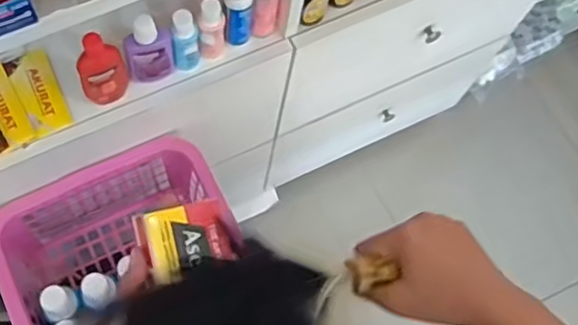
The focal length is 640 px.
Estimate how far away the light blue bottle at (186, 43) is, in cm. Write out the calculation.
Edges: (183, 8), (188, 71)
Physical size ≈ 7.8 cm
Apparent size = √((188 − 183)² + (71 − 8)²) = 63 px
Distance from the camera = focal length × physical size ÷ apparent size = 640 × 7.8 ÷ 63 = 79.2 cm
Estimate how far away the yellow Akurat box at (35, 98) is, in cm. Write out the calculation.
Edges: (23, 54), (55, 131)
Physical size ≈ 10.7 cm
Apparent size = √((55 − 23)² + (131 − 54)²) = 83 px
Distance from the camera = focal length × physical size ÷ apparent size = 640 × 10.7 ÷ 83 = 82.5 cm
